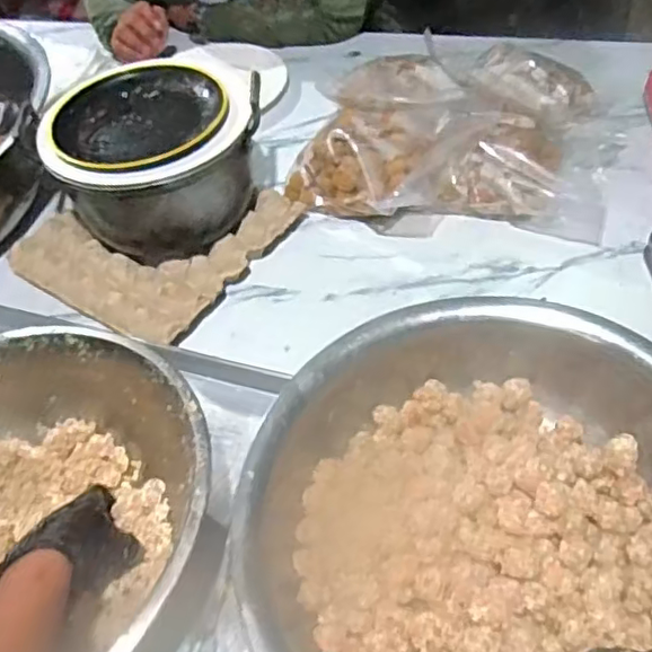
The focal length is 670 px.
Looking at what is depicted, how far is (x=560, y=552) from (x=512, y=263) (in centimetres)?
39.5

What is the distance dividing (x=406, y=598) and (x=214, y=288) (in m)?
0.444

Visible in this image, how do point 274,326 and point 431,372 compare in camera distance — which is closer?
point 431,372

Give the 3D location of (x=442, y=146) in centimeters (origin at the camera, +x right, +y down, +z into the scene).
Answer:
(15.2, -23.4, 85.6)

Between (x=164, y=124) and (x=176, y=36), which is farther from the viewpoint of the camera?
(x=176, y=36)

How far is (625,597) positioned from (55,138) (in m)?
0.749

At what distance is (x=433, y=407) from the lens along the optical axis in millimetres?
660

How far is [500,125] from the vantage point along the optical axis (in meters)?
0.866

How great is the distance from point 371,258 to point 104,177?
13.31 inches

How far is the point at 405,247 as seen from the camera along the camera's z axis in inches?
34.75

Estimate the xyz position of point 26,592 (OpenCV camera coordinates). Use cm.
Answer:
(-20.0, 17.8, 46.5)

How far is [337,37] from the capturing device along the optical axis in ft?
3.838

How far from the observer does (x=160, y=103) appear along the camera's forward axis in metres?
0.834

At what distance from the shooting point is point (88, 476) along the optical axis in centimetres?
68.4

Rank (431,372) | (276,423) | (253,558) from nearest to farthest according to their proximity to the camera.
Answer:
(253,558)
(276,423)
(431,372)

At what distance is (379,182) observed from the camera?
2.808 ft

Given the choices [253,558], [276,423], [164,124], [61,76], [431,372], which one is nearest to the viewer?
[253,558]

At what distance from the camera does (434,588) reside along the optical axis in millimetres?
524

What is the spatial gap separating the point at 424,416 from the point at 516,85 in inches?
20.80

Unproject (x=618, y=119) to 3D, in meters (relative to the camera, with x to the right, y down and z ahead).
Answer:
(0.444, -0.314, 0.988)

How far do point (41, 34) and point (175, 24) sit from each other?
314 mm

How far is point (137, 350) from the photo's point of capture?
2.086 feet

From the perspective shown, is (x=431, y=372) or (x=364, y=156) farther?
(x=364, y=156)
